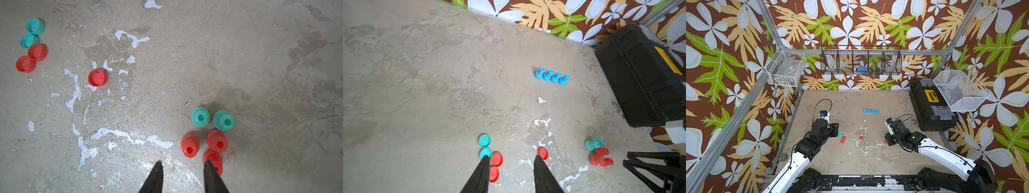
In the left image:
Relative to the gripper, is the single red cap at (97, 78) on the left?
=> Yes
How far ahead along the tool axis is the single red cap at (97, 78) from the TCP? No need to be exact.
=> 13 cm forward.
